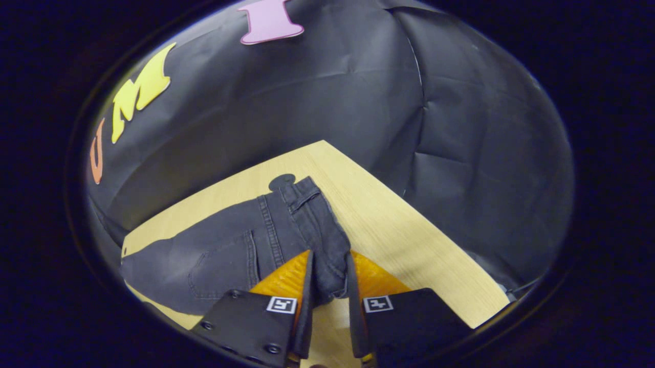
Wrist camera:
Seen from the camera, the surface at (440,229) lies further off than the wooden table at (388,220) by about 0.559 m.
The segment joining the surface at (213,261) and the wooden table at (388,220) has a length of 0.219 m.
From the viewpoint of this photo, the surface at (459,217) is 0.607 m away.
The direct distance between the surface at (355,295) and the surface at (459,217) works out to 0.828 m.
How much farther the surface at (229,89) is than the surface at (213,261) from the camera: 0.113 m.
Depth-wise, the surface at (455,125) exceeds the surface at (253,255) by 0.258 m.
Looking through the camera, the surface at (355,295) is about 0.073 m away.
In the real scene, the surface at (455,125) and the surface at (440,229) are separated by 0.616 m, point to point.
